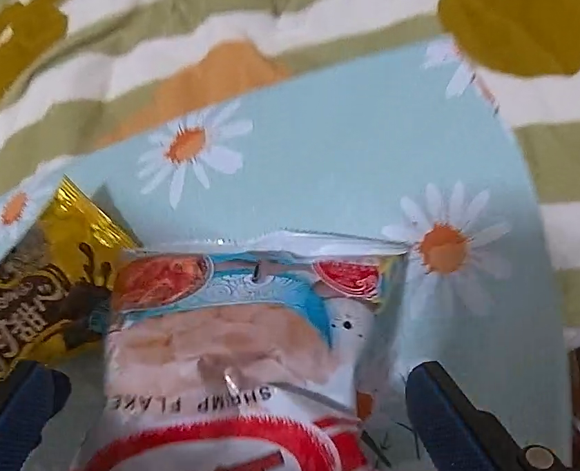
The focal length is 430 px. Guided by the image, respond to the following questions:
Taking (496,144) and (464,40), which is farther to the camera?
(464,40)

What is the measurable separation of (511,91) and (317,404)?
1.120 feet

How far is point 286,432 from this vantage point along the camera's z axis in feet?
0.308

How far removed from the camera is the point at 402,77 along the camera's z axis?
0.572 feet

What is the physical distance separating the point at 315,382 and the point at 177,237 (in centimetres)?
10.2

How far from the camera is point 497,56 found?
33.1 centimetres

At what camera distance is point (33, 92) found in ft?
1.437

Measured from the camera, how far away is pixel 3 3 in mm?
512

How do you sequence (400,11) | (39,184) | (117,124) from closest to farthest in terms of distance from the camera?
(39,184) < (400,11) < (117,124)

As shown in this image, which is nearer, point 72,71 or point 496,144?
point 496,144

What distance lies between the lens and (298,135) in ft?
0.589

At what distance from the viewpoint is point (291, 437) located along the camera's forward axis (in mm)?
93

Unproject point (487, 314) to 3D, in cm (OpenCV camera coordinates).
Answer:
(7.4, 2.8, 14.3)

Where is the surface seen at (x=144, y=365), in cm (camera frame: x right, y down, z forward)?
(-3.9, 3.6, 10.8)

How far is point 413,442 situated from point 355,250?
3.01 inches

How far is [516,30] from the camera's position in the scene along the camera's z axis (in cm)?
32.4

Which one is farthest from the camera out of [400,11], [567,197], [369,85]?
[400,11]

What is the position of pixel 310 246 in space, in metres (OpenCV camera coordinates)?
(0.007, 0.004, 0.151)

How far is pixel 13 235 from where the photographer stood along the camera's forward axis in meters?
0.211

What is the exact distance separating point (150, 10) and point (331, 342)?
1.536ft

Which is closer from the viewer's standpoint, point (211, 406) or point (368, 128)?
point (211, 406)

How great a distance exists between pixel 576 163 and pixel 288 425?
349 millimetres

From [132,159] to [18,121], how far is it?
1.203 feet
